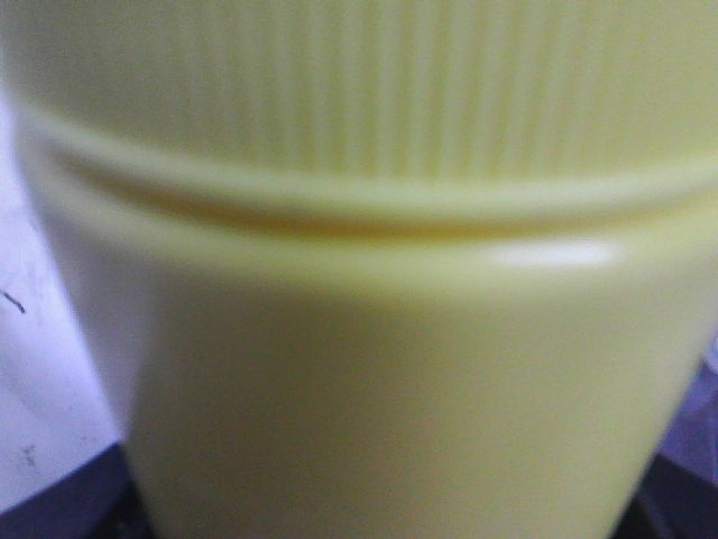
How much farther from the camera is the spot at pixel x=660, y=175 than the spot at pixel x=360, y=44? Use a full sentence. The spot at pixel x=660, y=175 is more remote from the camera than the spot at pixel x=360, y=44 by 3.1 centimeters.
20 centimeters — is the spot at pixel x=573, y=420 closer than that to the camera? yep
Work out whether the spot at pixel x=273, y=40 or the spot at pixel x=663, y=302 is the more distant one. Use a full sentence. Of the spot at pixel x=273, y=40 and the spot at pixel x=663, y=302, the one sitting further away is the spot at pixel x=663, y=302.
